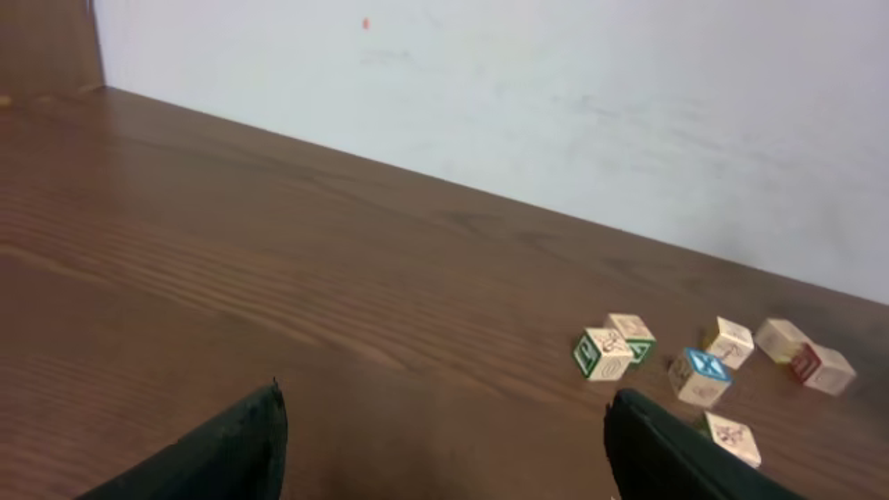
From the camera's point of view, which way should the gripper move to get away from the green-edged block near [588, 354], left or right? left
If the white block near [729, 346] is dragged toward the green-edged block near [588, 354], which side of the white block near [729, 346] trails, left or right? right
